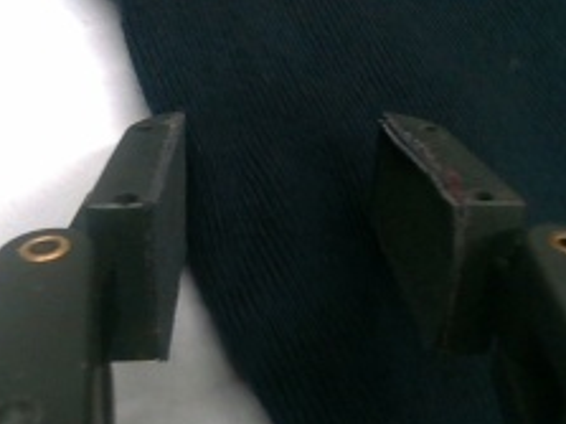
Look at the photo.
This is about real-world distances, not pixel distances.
Input: How distant is pixel (x=552, y=176) from pixel (x=250, y=234)? Say it as you would aloud.
Output: three inches
Input: How far from the camera would you say pixel (x=267, y=270) is? Say it as you would aloud.
Output: four inches
Input: What is the depth value of pixel (x=3, y=201)? Say it as you would aloud.
Output: four inches
